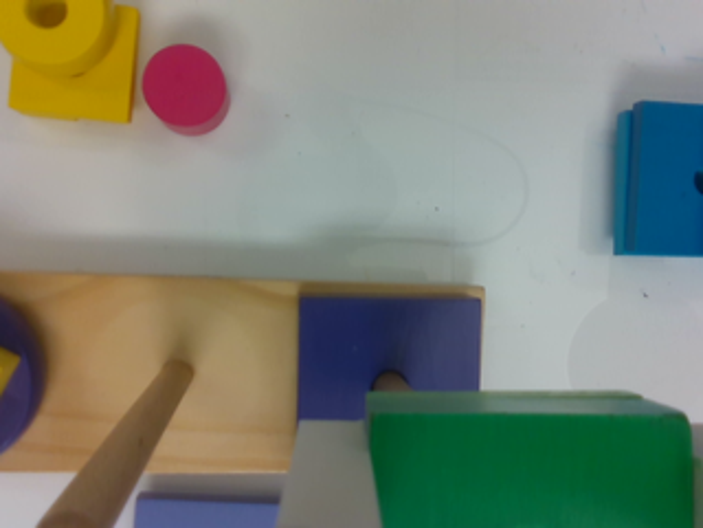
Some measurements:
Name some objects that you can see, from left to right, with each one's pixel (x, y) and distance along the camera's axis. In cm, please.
- yellow square block: [9, 361]; 26.4 cm
- purple round disc: [18, 405]; 27.5 cm
- yellow ring: [62, 38]; 27.0 cm
- yellow square block: [104, 93]; 29.2 cm
- wooden peg board: [104, 339]; 29.3 cm
- pink cylinder: [183, 84]; 28.9 cm
- blue square block: [346, 344]; 28.7 cm
- blue square block: [660, 146]; 31.0 cm

